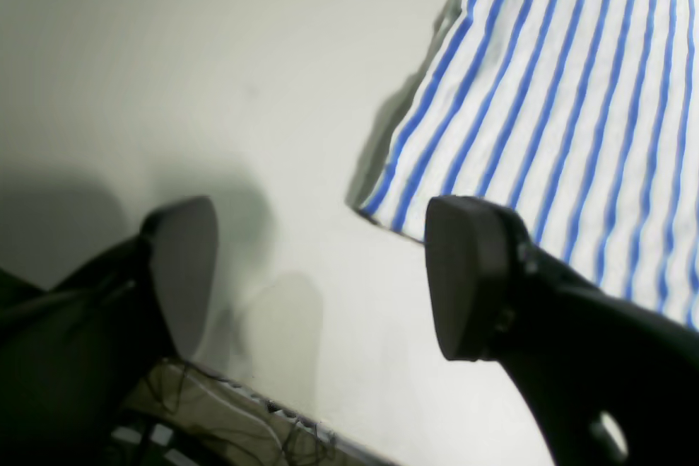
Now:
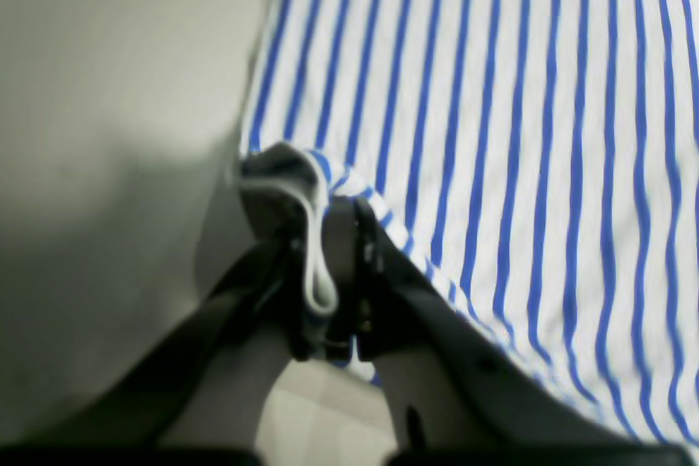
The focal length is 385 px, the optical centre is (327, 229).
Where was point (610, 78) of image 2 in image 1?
out of view
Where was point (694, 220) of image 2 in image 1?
out of view
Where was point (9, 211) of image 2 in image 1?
[179, 116]
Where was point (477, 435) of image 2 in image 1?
on the gripper
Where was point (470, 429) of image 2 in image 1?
on the gripper
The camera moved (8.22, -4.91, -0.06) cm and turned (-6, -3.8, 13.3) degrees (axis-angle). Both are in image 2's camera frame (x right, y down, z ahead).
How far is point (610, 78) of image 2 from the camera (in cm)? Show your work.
Same point in image 1: out of view, so can't triangulate
Depth ≈ 20.8 cm
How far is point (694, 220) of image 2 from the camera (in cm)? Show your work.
Same point in image 1: out of view, so can't triangulate
Depth ≈ 19.7 cm
